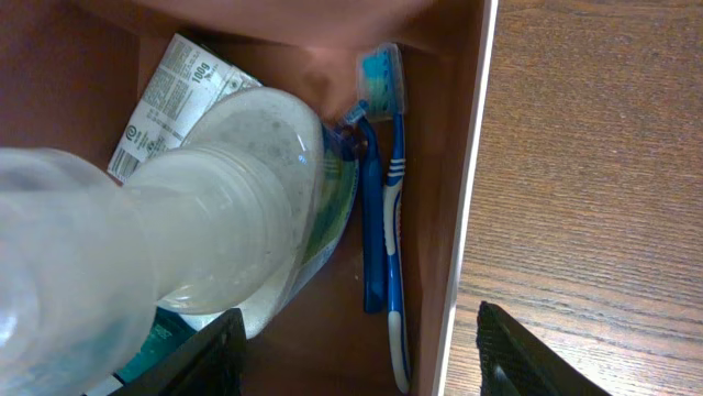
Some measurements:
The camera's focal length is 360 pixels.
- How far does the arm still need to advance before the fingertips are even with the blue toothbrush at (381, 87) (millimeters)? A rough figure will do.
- The along-axis distance from the fingertips to the blue toothbrush at (381, 87) works out to 121 mm.
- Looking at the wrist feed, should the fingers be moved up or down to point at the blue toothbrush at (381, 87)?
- In the gripper's camera frame, the direction toward the blue toothbrush at (381, 87) is up.
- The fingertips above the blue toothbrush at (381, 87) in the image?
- No.
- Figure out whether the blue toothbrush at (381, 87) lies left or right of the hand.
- For alignment with the blue toothbrush at (381, 87), the direction of travel is right.
